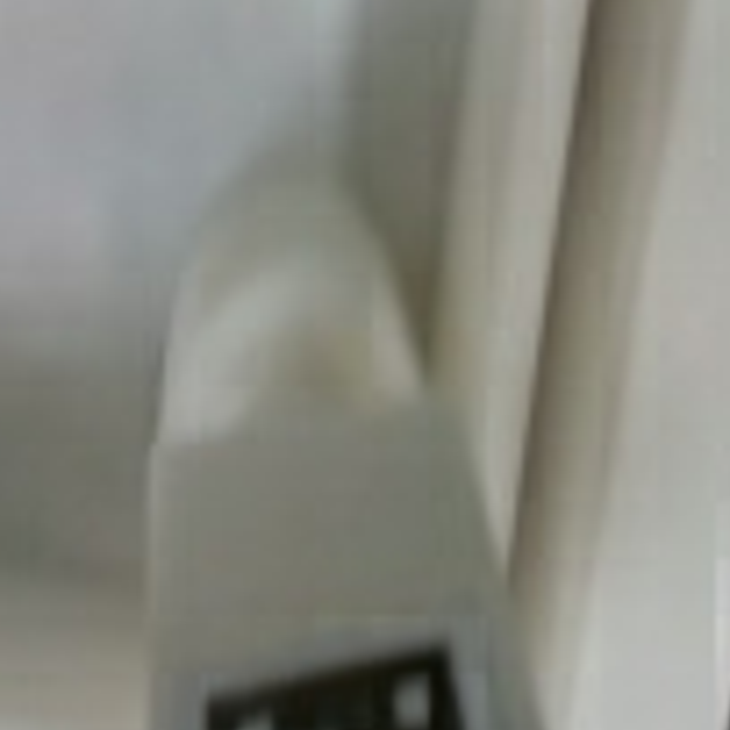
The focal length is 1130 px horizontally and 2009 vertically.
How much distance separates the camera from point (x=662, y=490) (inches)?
5.4 inches.

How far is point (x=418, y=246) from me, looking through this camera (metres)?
0.151 metres from the camera.

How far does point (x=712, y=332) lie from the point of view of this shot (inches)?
The depth is 5.3 inches.

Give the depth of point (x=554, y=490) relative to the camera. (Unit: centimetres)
Maybe 13.6 centimetres.

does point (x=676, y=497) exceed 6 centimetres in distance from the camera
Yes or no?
yes

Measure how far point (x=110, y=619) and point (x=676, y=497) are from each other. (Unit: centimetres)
Roughly 7.1 centimetres.

